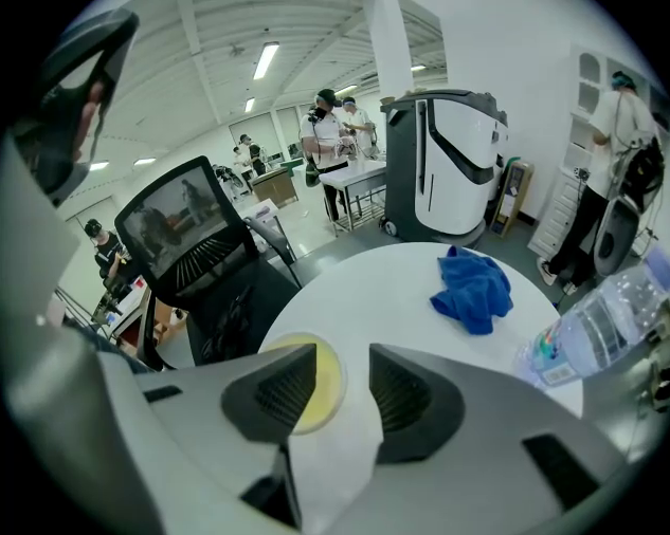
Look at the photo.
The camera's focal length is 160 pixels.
Given the crumpled blue cloth near (473, 289) and the spot at pixel (439, 256), return the one farther from the camera.
Comparing how far the crumpled blue cloth near (473, 289) and the spot at pixel (439, 256) are from the camera, the farther is the spot at pixel (439, 256).
How far from the crumpled blue cloth near (473, 289) is the spot at pixel (347, 244) in centimeters?
In the real scene, the spot at pixel (347, 244) and the crumpled blue cloth near (473, 289) are separated by 124.1 cm, point to point.
How much farther than the spot at pixel (333, 316) is the spot at pixel (317, 192) from the camera in centimeters?
The difference in camera distance, the spot at pixel (317, 192) minus the spot at pixel (333, 316), is 299.0 cm.
Please identify which of the spot at pixel (303, 232) and the spot at pixel (347, 244) is nearest the camera.
Between the spot at pixel (303, 232) and the spot at pixel (347, 244), the one that comes first in depth is the spot at pixel (347, 244).
Measure the straight-line distance from the spot at pixel (455, 318) to the spot at pixel (333, 316). [centimeters]
The distance separating the spot at pixel (455, 318) and the spot at pixel (333, 316) is roughly 17.0 cm.
